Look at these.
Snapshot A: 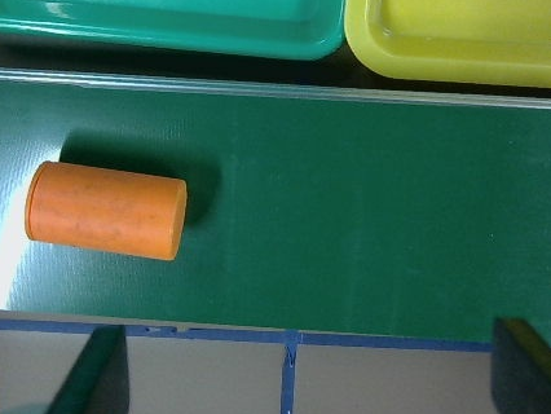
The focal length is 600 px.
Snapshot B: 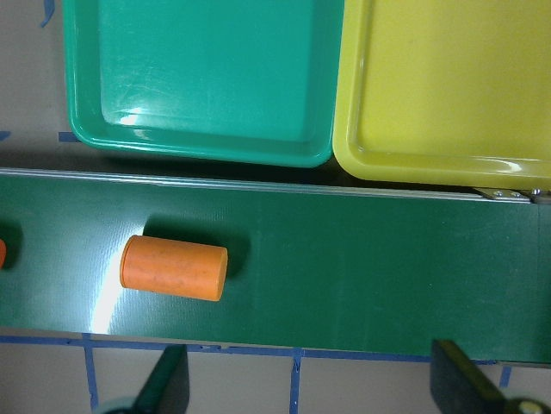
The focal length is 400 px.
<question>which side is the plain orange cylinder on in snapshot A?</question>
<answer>Left.</answer>
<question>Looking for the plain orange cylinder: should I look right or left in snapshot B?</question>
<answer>Left.</answer>
